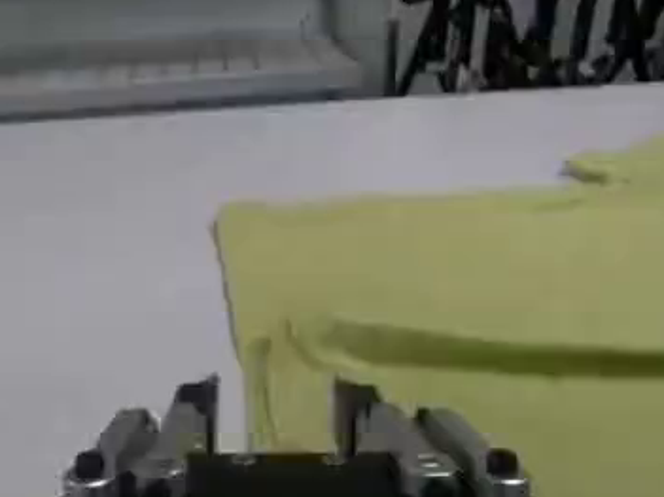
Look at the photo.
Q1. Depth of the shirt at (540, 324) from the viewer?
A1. Its depth is about 356 mm.

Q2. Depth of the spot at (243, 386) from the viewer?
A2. Its depth is about 312 mm.

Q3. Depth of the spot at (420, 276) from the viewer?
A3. Its depth is about 399 mm.

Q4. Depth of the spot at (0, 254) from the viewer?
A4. Its depth is about 418 mm.

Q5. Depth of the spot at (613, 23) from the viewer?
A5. Its depth is about 1488 mm.

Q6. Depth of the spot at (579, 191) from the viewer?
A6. Its depth is about 504 mm.

